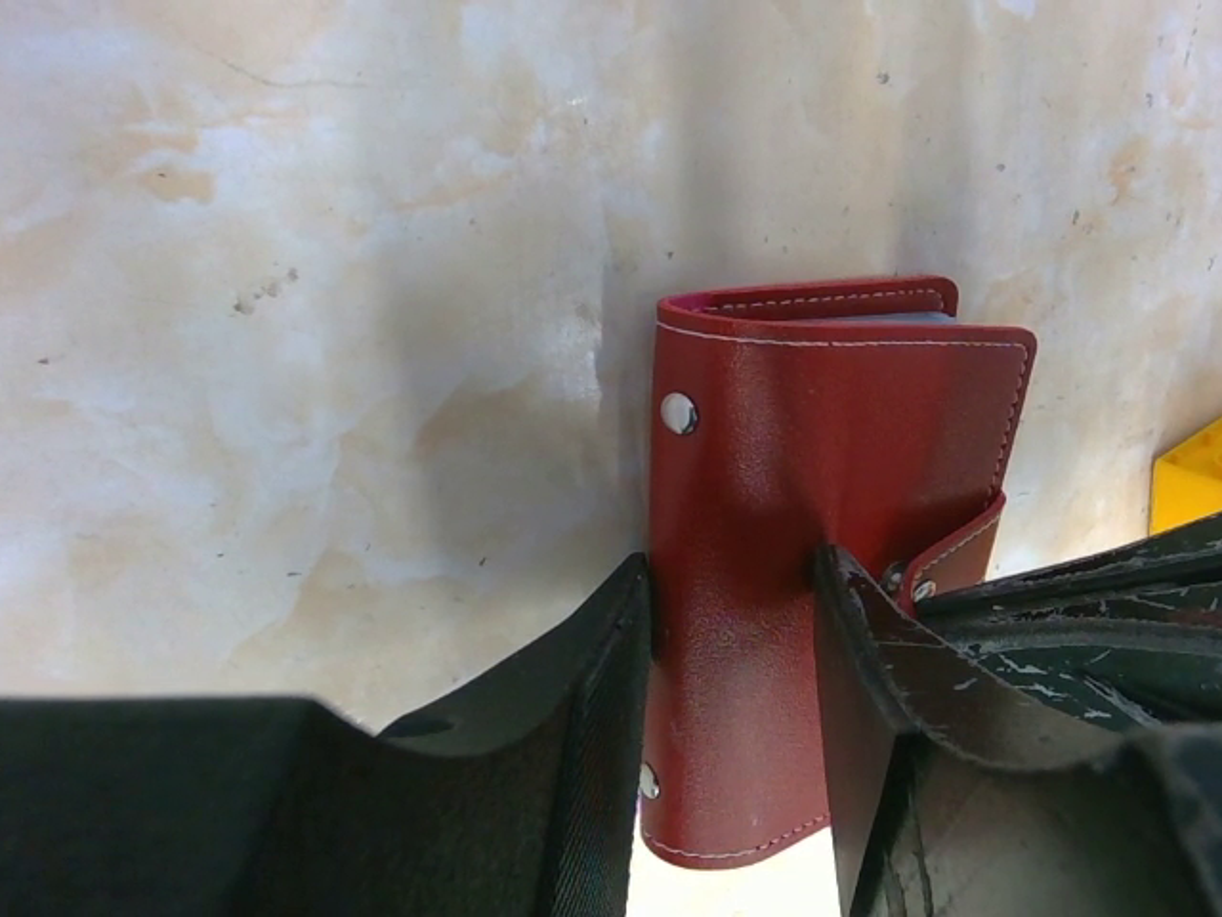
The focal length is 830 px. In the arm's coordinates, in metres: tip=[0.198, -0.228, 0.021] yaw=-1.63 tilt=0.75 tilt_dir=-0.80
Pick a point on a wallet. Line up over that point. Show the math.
Wallet: at (837, 400)
Going straight down, the gripper lands at: (735, 565)
Offset right in the picture: about 0.014 m
Offset up in the picture: about 0.032 m
Picture right, in the arm's axes = (cos(yaw), sin(yaw)) = (cos(-1.63), sin(-1.63)) = (-0.059, -0.998)
Picture up, in the arm's axes = (-sin(yaw), cos(yaw)) = (0.998, -0.059)
Move = offset right * picture right + offset up * picture up = 0.014 * (-0.059, -0.998) + 0.032 * (0.998, -0.059) = (0.031, -0.016) m
Goal = tip + move = (0.198, -0.228) + (0.031, -0.016) = (0.229, -0.244) m
Distance to move = sqrt(0.031^2 + (-0.016)^2) = 0.035 m
Lined up already (within 0.02 m)? 0.035 >= 0.02, so no
